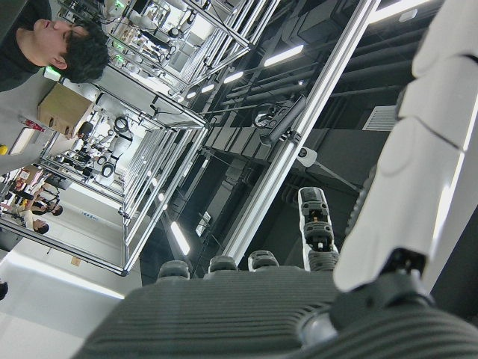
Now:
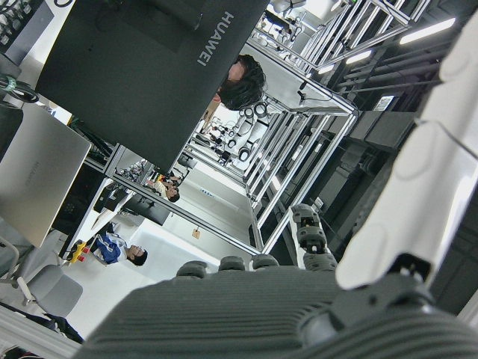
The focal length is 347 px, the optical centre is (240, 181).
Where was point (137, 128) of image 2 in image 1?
out of view
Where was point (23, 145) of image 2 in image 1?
out of view
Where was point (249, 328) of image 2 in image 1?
on the gripper
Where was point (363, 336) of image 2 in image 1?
on the gripper
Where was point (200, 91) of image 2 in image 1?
out of view
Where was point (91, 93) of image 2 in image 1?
out of view
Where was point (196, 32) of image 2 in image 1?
out of view
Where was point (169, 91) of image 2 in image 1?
out of view
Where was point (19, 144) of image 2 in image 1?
out of view
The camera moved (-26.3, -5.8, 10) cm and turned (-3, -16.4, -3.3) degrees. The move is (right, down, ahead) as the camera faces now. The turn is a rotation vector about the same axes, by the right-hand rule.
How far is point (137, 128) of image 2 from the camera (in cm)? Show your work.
In image 1: out of view, so can't triangulate
Depth by eye: about 67.6 cm
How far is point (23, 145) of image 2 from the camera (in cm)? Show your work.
In image 1: out of view, so can't triangulate
Depth by eye: about 85.2 cm
